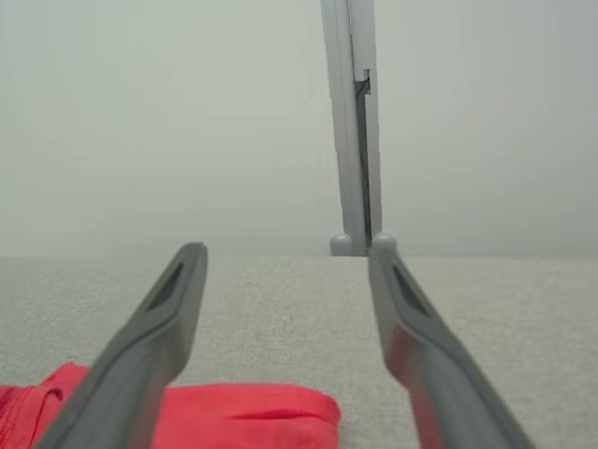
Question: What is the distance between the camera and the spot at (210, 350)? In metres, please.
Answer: That's 0.293 m.

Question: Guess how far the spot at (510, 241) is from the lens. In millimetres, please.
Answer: It's roughly 633 mm from the lens.

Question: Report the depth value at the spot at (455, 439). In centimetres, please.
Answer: Close to 6.2 cm.

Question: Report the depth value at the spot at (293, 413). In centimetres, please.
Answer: Close to 19.1 cm.

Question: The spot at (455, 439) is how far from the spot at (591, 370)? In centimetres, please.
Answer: Straight line: 23.8 cm.

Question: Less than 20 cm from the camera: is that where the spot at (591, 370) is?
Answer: no

